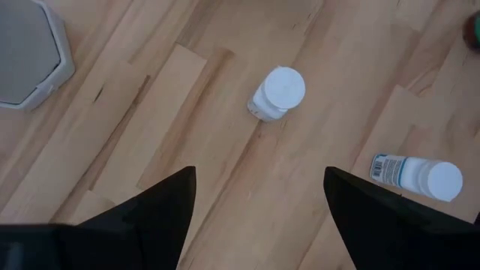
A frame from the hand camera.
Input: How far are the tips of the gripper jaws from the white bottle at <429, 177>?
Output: 225 millimetres in a straight line.
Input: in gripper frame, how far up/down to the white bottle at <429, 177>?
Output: Move the gripper 66 millimetres down.
